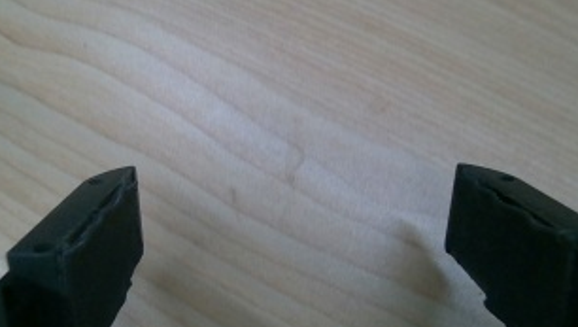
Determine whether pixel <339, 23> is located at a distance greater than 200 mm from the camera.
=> Nope.
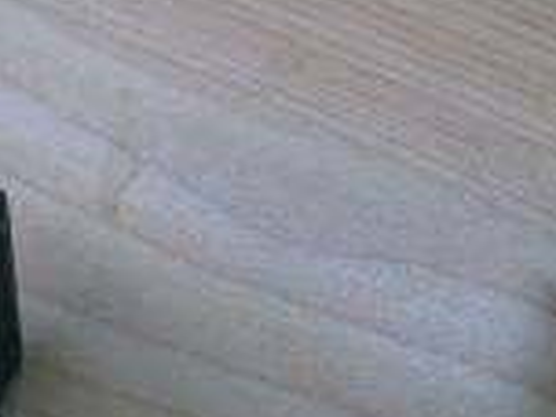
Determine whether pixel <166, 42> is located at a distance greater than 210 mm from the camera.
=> Nope.
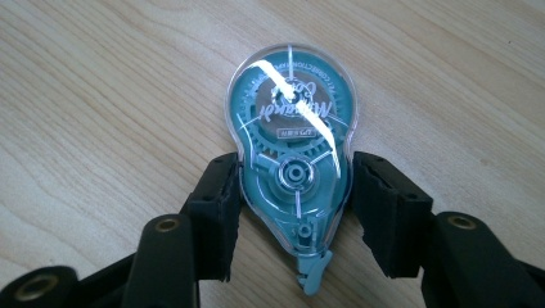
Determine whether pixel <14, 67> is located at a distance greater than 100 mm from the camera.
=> Yep.
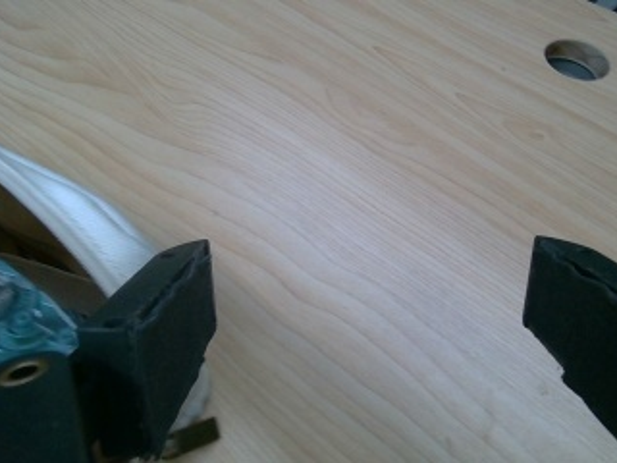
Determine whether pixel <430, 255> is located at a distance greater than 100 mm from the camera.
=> Yep.
